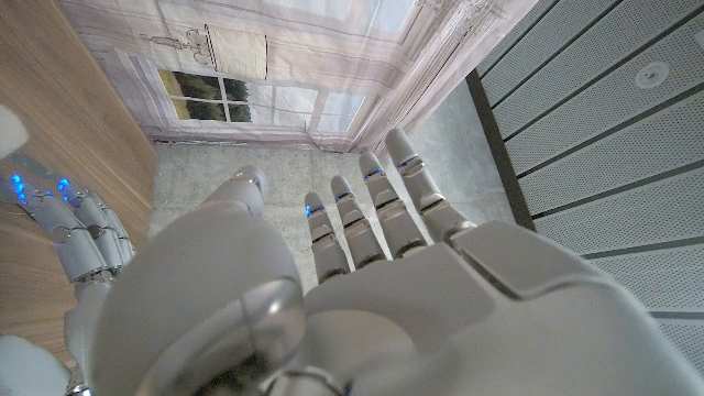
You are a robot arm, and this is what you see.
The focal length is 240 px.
Input: hey which is further back, pixel (x=421, y=146) or pixel (x=211, y=113)
Output: pixel (x=421, y=146)
Input: Between pixel (x=426, y=47) and pixel (x=535, y=45), which is nearer the lens?
Output: pixel (x=426, y=47)
Input: From the camera's point of view, is pixel (x=391, y=92) more than 200 centimetres away?
Output: nope
Input: checking depth order, pixel (x=304, y=144) or pixel (x=589, y=149) nearer the camera?
Output: pixel (x=304, y=144)
Input: how far apart pixel (x=211, y=113) and pixel (x=426, y=47)
Give it in centimetres. Round it. Say it as you would aloud.
Output: fifty-nine centimetres
Input: From pixel (x=391, y=92), how far is pixel (x=589, y=149) (centimetres)? Round it. Say it as you would aloud.
Output: one hundred two centimetres
